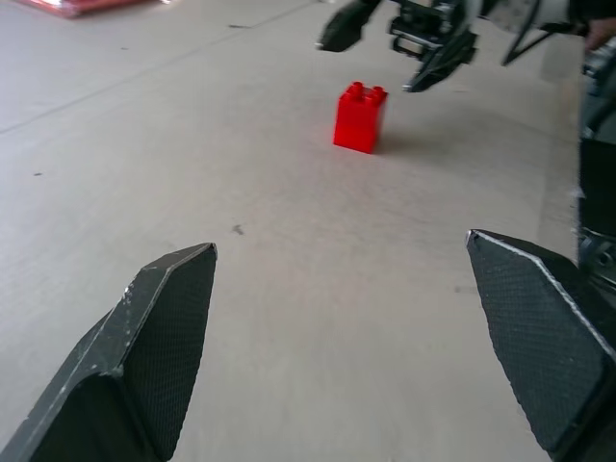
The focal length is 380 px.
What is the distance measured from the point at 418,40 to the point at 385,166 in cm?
11.6

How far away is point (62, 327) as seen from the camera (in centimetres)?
15.7

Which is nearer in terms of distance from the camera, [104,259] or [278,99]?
[104,259]

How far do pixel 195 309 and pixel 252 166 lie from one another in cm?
17.8

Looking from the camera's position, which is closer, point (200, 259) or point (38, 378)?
point (200, 259)

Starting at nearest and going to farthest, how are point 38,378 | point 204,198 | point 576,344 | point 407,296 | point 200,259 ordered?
1. point 576,344
2. point 200,259
3. point 38,378
4. point 407,296
5. point 204,198

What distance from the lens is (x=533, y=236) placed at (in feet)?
0.716

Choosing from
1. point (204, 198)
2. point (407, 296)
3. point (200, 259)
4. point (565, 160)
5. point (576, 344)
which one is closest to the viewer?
point (576, 344)

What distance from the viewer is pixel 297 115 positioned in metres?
0.309

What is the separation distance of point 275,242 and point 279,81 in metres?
0.216

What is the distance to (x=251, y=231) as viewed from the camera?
8.13 inches

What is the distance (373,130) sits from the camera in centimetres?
27.0

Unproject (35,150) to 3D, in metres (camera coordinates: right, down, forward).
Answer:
(-0.189, -0.056, 0.258)

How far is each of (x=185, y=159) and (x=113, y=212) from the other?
64mm

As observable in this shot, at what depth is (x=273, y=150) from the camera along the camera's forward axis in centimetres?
26.9

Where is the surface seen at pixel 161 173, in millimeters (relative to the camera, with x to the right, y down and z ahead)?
(-95, -37, 243)

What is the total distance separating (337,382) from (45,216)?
0.183 meters

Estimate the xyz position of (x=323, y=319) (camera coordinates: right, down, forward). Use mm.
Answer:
(7, 38, 167)

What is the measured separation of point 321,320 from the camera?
166mm

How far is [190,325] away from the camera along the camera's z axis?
3.23 inches

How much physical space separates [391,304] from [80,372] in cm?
13.9

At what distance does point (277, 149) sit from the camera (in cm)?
27.0

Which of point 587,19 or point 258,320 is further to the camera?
point 587,19
